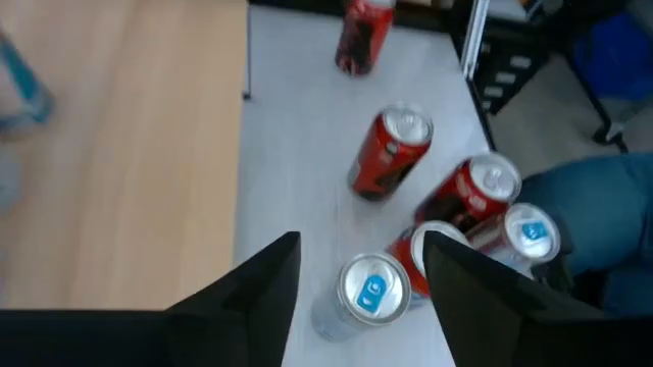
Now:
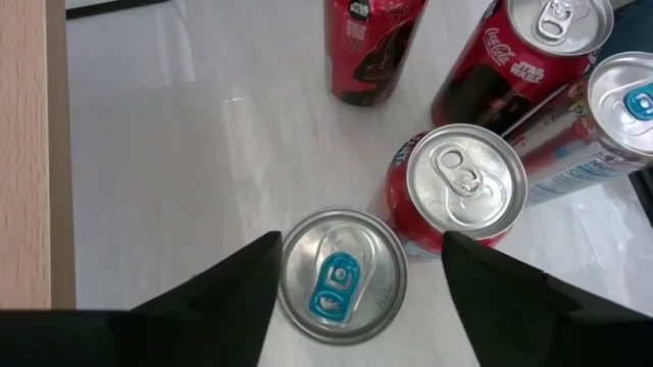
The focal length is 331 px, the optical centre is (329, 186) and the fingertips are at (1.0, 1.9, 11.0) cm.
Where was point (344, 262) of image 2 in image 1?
[378, 281]
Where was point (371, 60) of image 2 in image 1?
[388, 176]
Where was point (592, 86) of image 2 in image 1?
[508, 217]
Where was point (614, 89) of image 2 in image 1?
[518, 221]
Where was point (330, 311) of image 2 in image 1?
[367, 305]
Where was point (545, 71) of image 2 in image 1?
[486, 205]
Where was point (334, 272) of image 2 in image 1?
[372, 284]
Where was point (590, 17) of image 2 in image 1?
[510, 181]
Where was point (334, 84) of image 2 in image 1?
[357, 183]
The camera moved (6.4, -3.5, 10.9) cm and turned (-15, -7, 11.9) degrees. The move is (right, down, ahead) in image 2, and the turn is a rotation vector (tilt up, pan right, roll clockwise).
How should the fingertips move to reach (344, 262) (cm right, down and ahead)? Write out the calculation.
In image 1: (378, 281)
Lens distortion: small
Without the rotation = (378, 281) rotated by (15, 7, -11.9) degrees = (427, 178)
Parallax in y = 178 - 262 = -84 px
Pixels from centre = 178 - 186 = -8 px
Depth = (focal length * move down - pixels from centre * move ahead) / parallax = (331 * (-3.5) - (-8) * 10.9) / (-84) = (-1158.5 - (-87.2)) / (-84) = -1071.3 / (-84) = 12.8 cm
Right of the camera = (x - centre x) * depth / focal length = (344 - 329) * 12.8 / 331 = 0.6 cm
Down from the camera = (y - centre y) * depth / focal length = (262 - 186) * 12.8 / 331 = 2.9 cm
From the fingertips = (right, down, depth) - fingertips = (0.6, 2.9, 12.8) - (1.0, 1.9, 11.0) = (-0.4, 1.0, 1.8) cm
Between the fingers? maybe
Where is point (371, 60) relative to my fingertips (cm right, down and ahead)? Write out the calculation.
In image 1: (388, 176)
Lens distortion: small
Without the rotation = (388, 176) rotated by (15, 7, -11.9) degrees = (422, 68)
Parallax in x = 422 - 371 = 51 px
Pixels from centre = 422 - 329 = 93 px
Depth = (focal length * move right - pixels from centre * move ahead) / parallax = (331 * 6.4 - 93 * 10.9) / 51 = (2118.4 - 1013.7) / 51 = 1104.7 / 51 = 21.7 cm
Right of the camera = (x - centre x) * depth / focal length = (371 - 329) * 21.7 / 331 = 2.8 cm
Down from the camera = (y - centre y) * depth / focal length = (60 - 186) * 21.7 / 331 = -8.3 cm
From the fingertips = (right, down, depth) - fingertips = (2.8, -8.3, 21.7) - (1.0, 1.9, 11.0) = (1.8, -10.2, 10.7) cm
Between the fingers? no
